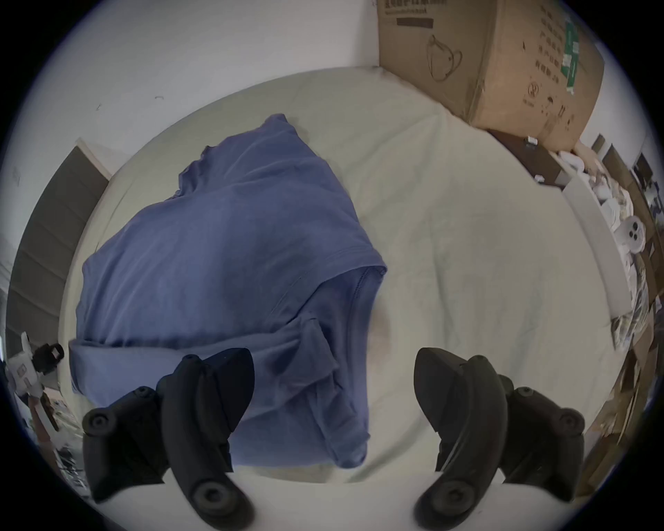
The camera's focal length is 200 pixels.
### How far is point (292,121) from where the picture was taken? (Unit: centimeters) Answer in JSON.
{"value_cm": 28.5}

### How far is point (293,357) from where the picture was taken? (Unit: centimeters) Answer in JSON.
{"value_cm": 16.6}

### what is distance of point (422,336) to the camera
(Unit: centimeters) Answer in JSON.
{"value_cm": 13.4}

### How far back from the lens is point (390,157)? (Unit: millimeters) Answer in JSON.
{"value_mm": 215}

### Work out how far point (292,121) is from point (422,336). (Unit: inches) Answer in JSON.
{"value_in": 14.7}

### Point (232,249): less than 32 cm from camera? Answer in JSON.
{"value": true}

